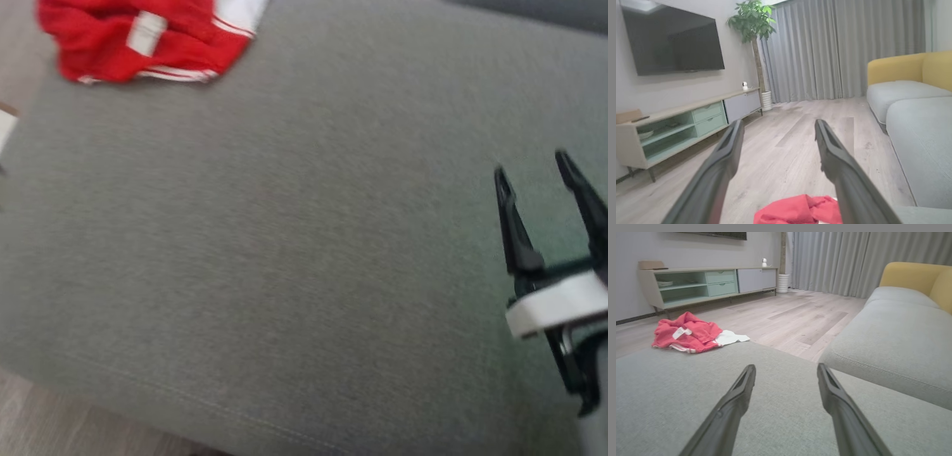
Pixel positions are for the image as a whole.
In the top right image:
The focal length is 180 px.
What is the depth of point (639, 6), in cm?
159.7
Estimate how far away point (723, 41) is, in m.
2.786
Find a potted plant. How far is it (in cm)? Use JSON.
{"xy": [752, 18], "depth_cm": 293.7}
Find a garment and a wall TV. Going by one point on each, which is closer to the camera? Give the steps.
Garment: at (796, 215), depth ≈ 36.9 cm
Wall TV: at (672, 41), depth ≈ 188.6 cm
Depths: 36.9 < 188.6
Answer: garment
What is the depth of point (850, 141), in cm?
163.0
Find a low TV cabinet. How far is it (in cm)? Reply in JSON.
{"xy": [683, 129], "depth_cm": 170.9}
